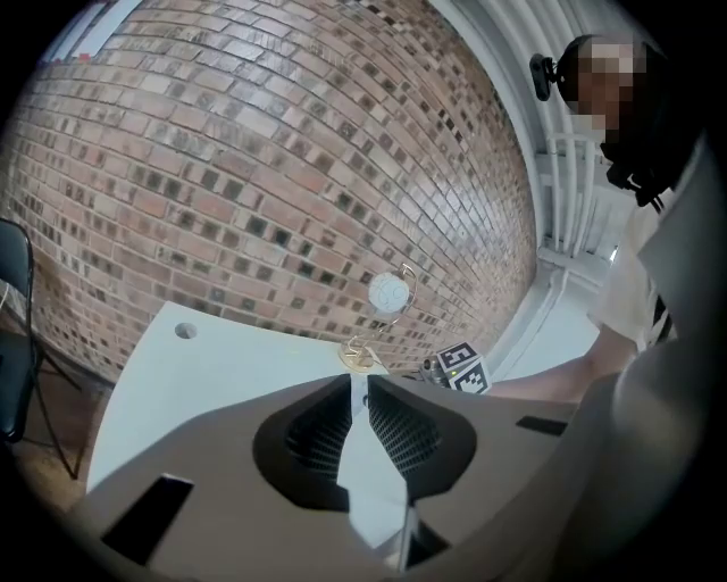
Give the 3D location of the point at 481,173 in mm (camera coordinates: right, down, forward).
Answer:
(631, -597, 685)

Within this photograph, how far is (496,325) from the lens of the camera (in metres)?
1.98

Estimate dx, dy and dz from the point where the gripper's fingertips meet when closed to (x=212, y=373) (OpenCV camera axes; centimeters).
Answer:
(-33.3, 13.6, 17.6)

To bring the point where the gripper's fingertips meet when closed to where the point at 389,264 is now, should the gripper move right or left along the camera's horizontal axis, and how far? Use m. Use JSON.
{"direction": "right", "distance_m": 0.108}

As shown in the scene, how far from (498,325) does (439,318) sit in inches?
69.56

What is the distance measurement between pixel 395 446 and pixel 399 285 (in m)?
0.50

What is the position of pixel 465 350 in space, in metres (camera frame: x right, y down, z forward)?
(0.168, 0.101, 0.240)

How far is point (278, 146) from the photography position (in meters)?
0.35

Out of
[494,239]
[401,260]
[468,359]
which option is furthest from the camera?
[494,239]

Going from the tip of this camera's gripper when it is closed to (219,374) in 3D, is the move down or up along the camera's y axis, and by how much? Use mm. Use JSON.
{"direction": "down", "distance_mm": 142}

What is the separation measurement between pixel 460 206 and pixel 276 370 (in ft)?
3.25

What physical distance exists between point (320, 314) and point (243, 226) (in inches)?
15.66

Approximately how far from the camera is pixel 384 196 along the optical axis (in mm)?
540

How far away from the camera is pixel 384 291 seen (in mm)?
546

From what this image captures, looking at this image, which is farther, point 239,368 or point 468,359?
point 239,368

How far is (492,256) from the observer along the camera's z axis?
1.07 meters

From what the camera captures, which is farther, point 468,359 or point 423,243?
point 423,243

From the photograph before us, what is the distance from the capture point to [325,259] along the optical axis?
55.4 centimetres

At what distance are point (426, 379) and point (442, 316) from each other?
3.036ft

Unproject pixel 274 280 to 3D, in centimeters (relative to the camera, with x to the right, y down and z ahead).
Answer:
(-27.1, -2.4, 50.9)

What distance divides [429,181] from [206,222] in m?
0.77

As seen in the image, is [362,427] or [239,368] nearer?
[239,368]

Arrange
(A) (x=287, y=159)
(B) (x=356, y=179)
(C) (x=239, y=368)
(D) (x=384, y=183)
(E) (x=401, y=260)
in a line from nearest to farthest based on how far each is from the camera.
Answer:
(C) (x=239, y=368) → (A) (x=287, y=159) → (B) (x=356, y=179) → (D) (x=384, y=183) → (E) (x=401, y=260)

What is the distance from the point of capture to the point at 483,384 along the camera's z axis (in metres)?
0.20

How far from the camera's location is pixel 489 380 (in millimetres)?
204

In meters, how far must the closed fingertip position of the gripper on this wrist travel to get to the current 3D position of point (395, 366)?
1.11

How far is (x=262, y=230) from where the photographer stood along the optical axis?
0.43 metres
